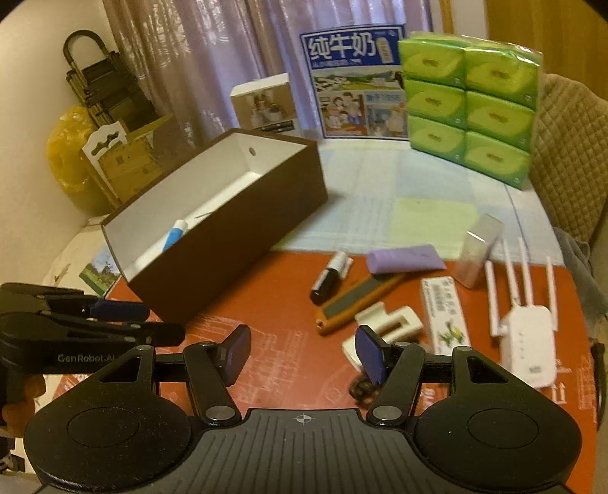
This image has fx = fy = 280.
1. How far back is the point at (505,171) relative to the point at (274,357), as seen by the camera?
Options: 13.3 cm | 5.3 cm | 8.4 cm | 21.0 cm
8.4 cm
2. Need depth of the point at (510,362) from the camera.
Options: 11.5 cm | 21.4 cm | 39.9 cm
21.4 cm
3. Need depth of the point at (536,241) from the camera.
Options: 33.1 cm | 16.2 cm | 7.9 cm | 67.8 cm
33.1 cm
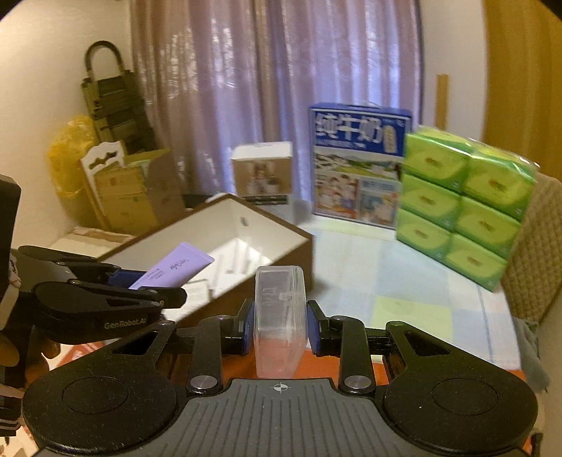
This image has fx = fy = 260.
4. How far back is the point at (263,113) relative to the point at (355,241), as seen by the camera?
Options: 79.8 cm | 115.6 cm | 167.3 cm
79.8 cm
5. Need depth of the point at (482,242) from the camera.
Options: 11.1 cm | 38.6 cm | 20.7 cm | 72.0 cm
38.6 cm
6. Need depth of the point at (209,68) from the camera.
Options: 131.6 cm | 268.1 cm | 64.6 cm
131.6 cm
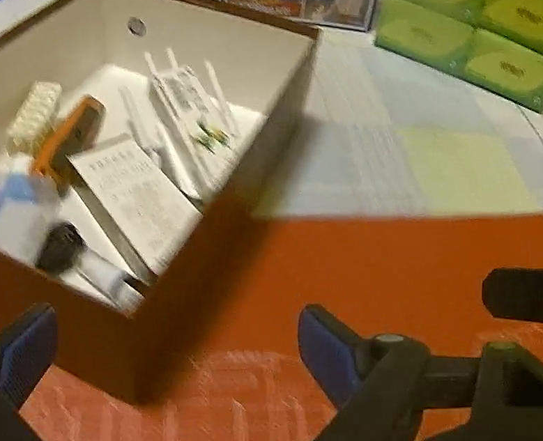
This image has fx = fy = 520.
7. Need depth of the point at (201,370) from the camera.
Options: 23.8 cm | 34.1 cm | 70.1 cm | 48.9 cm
34.1 cm
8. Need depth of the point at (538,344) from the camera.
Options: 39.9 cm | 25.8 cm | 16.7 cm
39.9 cm
